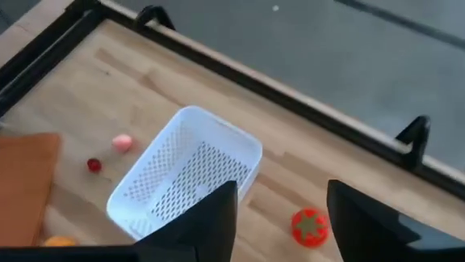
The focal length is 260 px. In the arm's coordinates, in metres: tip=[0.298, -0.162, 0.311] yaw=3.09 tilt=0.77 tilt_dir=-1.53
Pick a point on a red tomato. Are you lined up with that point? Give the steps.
Red tomato: pixel (309, 227)
Going straight down, the gripper lands at: (285, 242)
Gap right in the image ≈ 0.034 m
Gap up in the image ≈ 0.017 m
Image right, in the arm's axes = (cos(yaw), sin(yaw)) = (cos(3.09), sin(3.09)) = (-0.999, 0.052)
Image up, in the arm's axes = (-sin(yaw), cos(yaw)) = (-0.052, -0.999)
Move = gap right × image right + gap up × image up = 0.034 × (-0.999, 0.052) + 0.017 × (-0.052, -0.999) = (-0.035, -0.015) m
Target = tip + move = (0.298, -0.162) + (-0.035, -0.015) = (0.263, -0.177) m
Length of the move = √((-0.035)² + (-0.015)²) = 0.038 m
Lined up (within 0.02 m)? 0.038 ≥ 0.02, so no
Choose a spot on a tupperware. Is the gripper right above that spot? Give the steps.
Tupperware: pixel (187, 179)
Going straight down, the gripper lands at: (285, 242)
Gap right in the image ≈ -0.162 m
Gap up in the image ≈ 0.098 m
Image right, in the arm's axes = (cos(yaw), sin(yaw)) = (cos(3.09), sin(3.09)) = (-0.999, 0.052)
Image up, in the arm's axes = (-sin(yaw), cos(yaw)) = (-0.052, -0.999)
Move = gap right × image right + gap up × image up = -0.162 × (-0.999, 0.052) + 0.098 × (-0.052, -0.999) = (0.157, -0.106) m
Target = tip + move = (0.298, -0.162) + (0.157, -0.106) = (0.455, -0.268) m
Length of the move = √(0.157² + (-0.106)²) = 0.189 m
Lined up (within 0.02 m)? 0.189 ≥ 0.02, so no
